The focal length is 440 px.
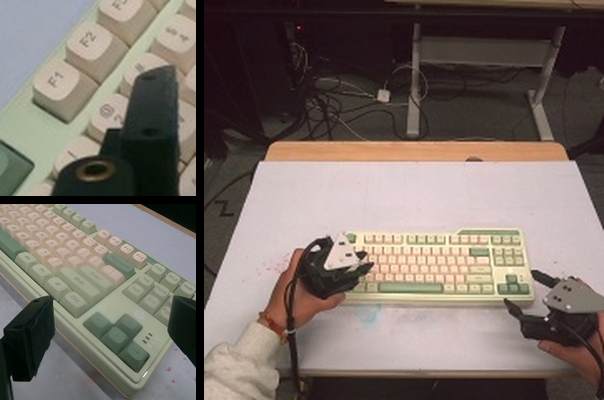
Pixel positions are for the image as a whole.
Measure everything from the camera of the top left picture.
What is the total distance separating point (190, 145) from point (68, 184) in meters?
0.075

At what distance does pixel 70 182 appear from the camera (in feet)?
0.246

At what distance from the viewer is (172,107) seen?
0.299 feet

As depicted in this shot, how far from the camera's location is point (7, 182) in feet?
0.512

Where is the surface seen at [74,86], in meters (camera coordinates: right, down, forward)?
(-0.007, -0.004, 0.162)

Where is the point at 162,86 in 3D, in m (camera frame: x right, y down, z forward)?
(0.015, -0.003, 0.102)

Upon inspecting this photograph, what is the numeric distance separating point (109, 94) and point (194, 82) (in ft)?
0.098

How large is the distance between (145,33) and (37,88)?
4.5 cm

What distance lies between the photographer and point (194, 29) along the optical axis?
0.158 m

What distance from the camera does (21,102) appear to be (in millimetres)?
177

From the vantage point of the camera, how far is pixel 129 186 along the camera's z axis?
72mm

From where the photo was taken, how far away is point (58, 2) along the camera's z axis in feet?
0.809

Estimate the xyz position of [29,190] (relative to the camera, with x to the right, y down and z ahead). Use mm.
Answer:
(-21, 30, 147)

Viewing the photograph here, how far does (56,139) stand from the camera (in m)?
0.164

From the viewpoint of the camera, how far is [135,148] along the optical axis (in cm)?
8.0
